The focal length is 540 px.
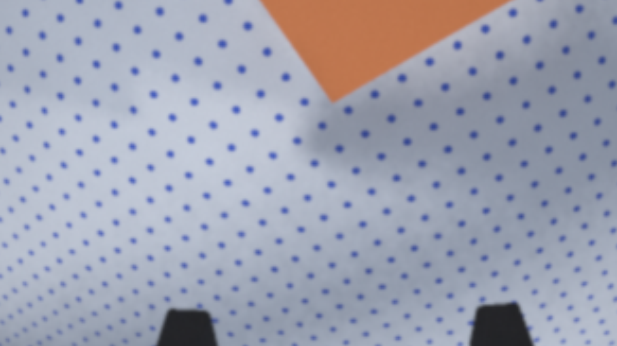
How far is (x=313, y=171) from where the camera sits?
171 millimetres

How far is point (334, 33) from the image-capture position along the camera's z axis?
10.9 cm

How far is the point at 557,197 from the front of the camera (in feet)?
0.559

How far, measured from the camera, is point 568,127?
6.18 inches
